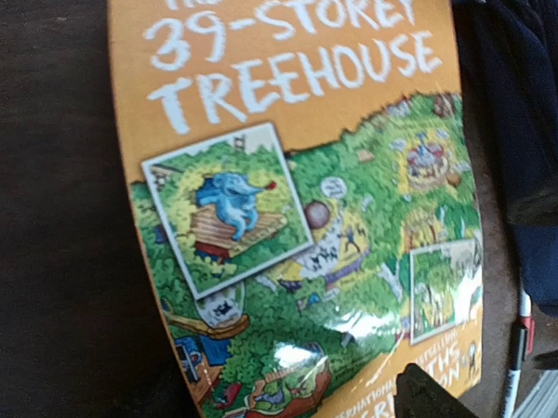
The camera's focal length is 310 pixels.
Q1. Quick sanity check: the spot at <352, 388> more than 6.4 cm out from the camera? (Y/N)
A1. Y

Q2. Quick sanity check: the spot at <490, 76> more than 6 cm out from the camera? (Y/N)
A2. Y

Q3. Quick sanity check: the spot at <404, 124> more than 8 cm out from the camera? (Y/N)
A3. Y

